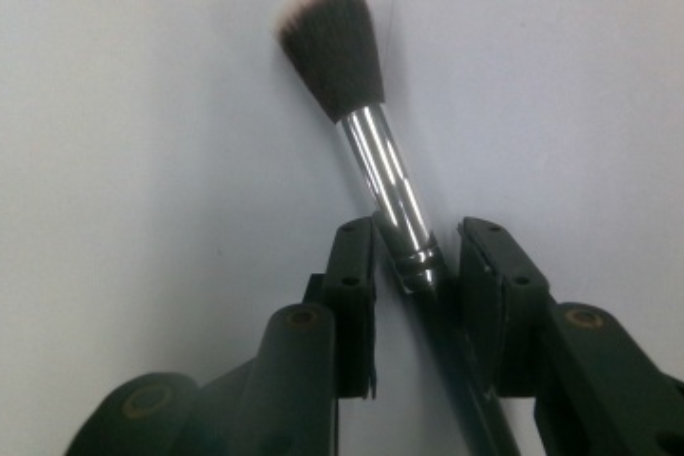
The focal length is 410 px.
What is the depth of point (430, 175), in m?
0.110
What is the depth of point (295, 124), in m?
0.112
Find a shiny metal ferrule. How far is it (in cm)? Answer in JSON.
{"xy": [407, 238], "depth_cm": 8.8}
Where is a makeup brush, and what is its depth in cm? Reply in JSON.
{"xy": [327, 38], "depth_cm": 8.9}
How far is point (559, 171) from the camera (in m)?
0.109
